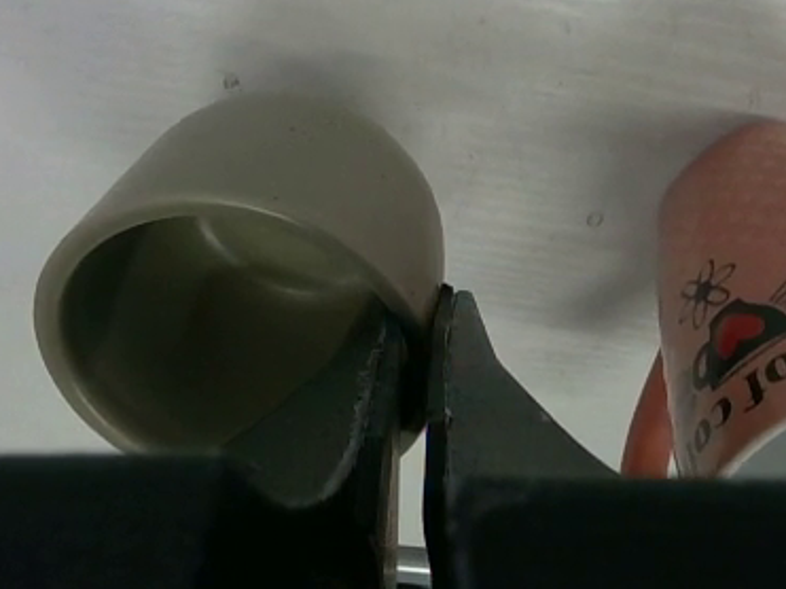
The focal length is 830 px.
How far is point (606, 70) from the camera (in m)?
0.183
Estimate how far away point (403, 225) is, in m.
0.139
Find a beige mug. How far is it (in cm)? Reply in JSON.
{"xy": [227, 265], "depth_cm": 17.8}
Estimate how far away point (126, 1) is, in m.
0.173
